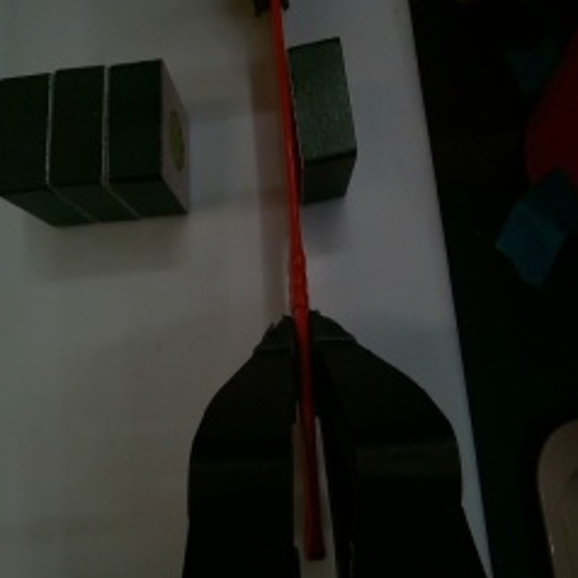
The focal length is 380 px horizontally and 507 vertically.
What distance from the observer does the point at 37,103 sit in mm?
147

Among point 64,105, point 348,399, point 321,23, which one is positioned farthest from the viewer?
point 321,23

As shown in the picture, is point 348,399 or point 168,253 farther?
point 168,253

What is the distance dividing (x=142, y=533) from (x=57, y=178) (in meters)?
0.117

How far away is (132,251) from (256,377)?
114mm

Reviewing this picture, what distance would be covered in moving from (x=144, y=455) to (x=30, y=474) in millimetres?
55

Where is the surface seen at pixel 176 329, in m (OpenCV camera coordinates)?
(-0.053, 0.014, 0.177)

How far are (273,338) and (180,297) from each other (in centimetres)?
7.9

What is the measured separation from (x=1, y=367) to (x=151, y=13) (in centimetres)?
15.4

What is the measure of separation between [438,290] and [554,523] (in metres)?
0.088

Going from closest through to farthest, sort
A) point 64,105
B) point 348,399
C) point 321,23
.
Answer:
point 348,399 < point 64,105 < point 321,23

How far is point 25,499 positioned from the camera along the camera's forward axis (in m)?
0.171

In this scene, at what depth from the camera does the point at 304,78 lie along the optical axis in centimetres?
14.7

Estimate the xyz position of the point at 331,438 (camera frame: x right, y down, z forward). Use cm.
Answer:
(1.2, 3.2, 10.9)

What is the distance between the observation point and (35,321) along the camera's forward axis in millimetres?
181

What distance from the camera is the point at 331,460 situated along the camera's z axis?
0.363ft

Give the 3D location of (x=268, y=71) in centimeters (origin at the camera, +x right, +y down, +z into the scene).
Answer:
(-1.0, -8.2, 19.1)

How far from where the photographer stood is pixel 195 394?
6.79 inches

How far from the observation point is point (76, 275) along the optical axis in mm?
183

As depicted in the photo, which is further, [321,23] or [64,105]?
[321,23]

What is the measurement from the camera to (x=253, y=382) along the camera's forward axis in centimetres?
9.3

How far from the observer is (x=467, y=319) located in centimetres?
17.2
